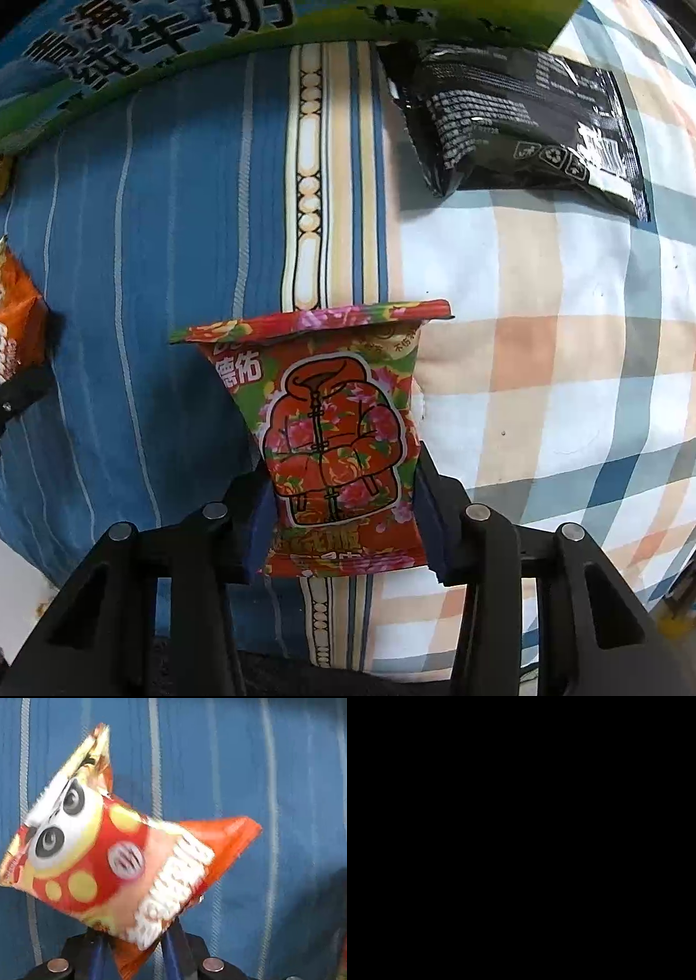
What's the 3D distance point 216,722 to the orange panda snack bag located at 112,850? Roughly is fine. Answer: Somewhere around 0.10 m.
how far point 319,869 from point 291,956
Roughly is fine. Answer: That's roughly 0.06 m.
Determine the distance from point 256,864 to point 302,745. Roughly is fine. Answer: 0.08 m or so.
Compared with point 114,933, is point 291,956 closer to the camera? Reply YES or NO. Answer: NO
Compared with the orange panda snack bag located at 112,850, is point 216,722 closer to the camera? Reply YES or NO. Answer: NO
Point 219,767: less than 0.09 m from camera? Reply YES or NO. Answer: NO
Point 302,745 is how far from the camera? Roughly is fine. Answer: Around 0.15 m.
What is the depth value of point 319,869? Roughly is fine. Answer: The depth is 0.16 m.
